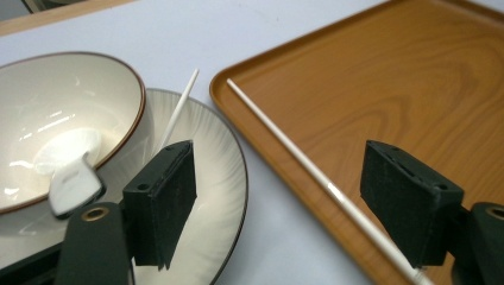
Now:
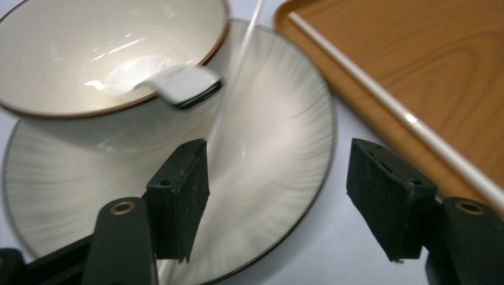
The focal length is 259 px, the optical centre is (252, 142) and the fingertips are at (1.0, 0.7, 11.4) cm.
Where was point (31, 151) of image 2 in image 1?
out of view
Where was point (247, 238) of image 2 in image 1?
out of view
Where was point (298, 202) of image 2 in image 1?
[209, 274]
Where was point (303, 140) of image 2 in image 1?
[226, 207]
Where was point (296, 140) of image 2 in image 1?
[220, 207]
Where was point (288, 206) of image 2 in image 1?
[200, 277]
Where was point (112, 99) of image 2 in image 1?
[45, 176]
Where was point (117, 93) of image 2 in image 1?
[50, 169]
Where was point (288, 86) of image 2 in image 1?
[216, 151]
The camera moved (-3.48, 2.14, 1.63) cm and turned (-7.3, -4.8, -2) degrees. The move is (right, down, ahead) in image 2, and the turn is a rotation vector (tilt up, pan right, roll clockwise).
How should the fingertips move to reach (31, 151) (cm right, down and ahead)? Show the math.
Match in image 1: out of view, so can't triangulate
Depth: about 14.3 cm
Right of the camera = (x - centre x) * depth / focal length = (31 - 252) * 14.3 / 259 = -12.2 cm
Down from the camera = (y - centre y) * depth / focal length = (151 - 142) * 14.3 / 259 = 0.5 cm
From the fingertips = (right, down, depth) - fingertips = (-12.2, 0.5, 14.3) - (1.0, 0.7, 11.4) = (-13.2, -0.2, 2.9) cm
If I closed now, would that point be between the fingertips? no
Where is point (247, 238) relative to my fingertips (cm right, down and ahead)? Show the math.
Match in image 1: out of view, so can't triangulate
Depth: about 12.1 cm
Right of the camera = (x - centre x) * depth / focal length = (247 - 252) * 12.1 / 259 = -0.2 cm
Down from the camera = (y - centre y) * depth / focal length = (238 - 142) * 12.1 / 259 = 4.5 cm
From the fingertips = (right, down, depth) - fingertips = (-0.2, 4.5, 12.1) - (1.0, 0.7, 11.4) = (-1.2, 3.8, 0.7) cm
If I closed now, would that point be between the fingertips? no
